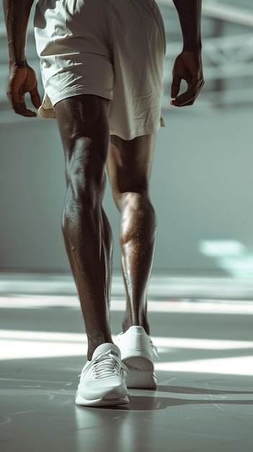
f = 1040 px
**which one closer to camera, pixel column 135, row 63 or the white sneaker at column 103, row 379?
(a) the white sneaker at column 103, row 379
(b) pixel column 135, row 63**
(a)

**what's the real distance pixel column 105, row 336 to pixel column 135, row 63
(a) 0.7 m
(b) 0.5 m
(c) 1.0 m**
(a)

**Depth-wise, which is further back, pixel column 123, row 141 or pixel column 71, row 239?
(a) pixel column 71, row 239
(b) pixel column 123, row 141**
(b)

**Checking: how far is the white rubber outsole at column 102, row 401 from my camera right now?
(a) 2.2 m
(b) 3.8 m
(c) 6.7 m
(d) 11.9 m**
(a)

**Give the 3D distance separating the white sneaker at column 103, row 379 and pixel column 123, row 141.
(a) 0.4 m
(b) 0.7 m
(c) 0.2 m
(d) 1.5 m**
(b)

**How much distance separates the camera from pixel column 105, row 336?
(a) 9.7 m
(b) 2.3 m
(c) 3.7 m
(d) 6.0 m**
(b)

